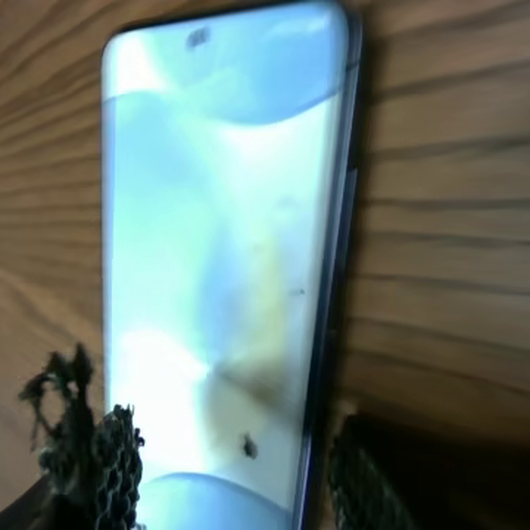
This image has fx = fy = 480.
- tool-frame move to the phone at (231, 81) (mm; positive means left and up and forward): (+4, +64, +35)
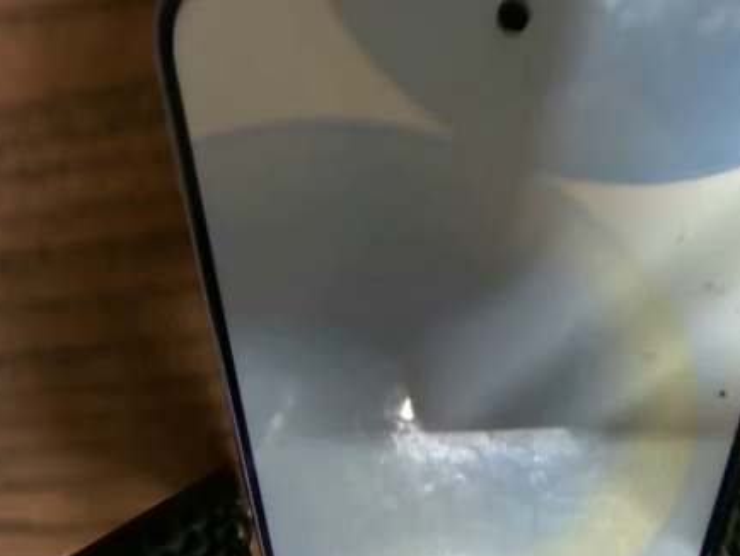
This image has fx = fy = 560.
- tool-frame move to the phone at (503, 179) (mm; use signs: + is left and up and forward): (-7, +56, -1)
